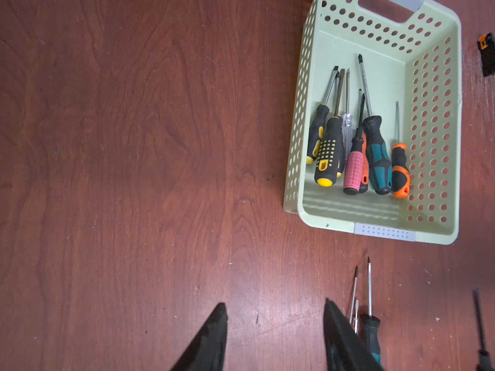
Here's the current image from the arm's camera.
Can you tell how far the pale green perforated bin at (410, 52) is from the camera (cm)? Roughly 35.0 centimeters from the viewpoint.
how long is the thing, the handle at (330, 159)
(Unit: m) I'd put the handle at (330, 159) at 0.099 meters.
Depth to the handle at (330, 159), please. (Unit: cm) Depth: 26.5 centimeters.
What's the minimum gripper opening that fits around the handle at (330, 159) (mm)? 32 millimeters or so.
